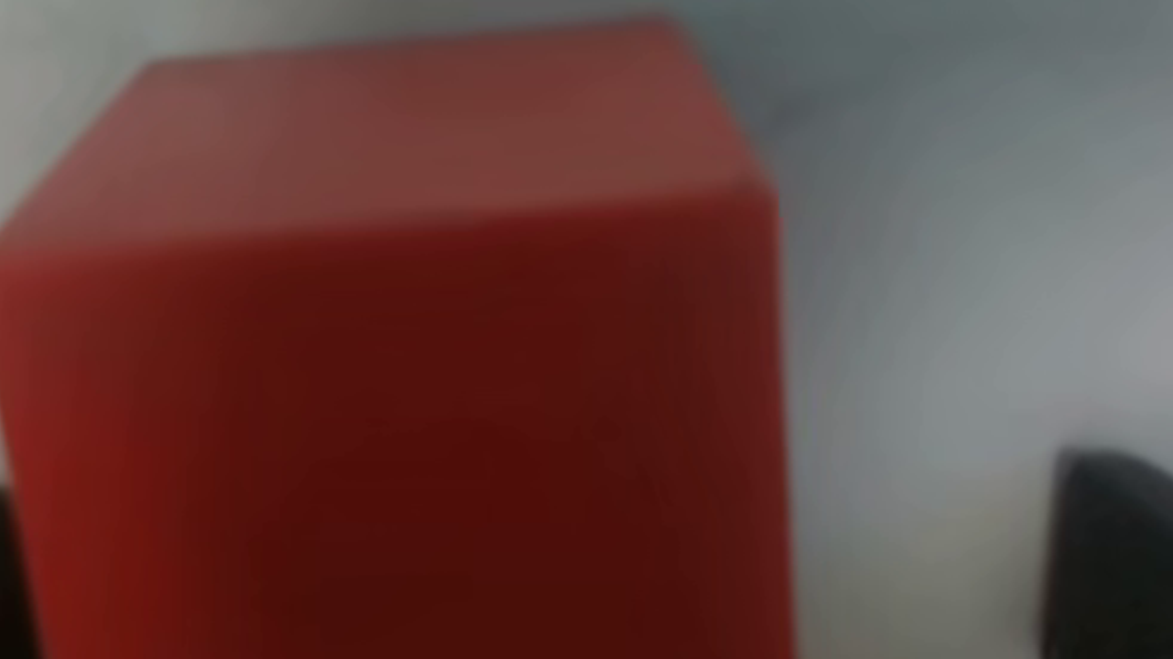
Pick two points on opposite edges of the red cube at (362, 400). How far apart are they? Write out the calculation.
Physical size: about 4.0 cm
Edges: (1, 415), (782, 384)
Size in the image = sqrt((782 - 1)^2 + (415 - 384)^2) = 782 px
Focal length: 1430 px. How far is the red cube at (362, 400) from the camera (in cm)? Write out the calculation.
Depth = focal length * physical size / size in the image = 1430 * 4.0 / 782 = 7.3 cm
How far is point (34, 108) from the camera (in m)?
0.109
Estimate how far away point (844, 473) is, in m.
0.122
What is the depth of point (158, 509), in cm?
7.6
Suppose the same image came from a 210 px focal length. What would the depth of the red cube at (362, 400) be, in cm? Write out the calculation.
Depth = focal length * physical size / size in the image = 210 * 4.0 / 782 = 1.1 cm
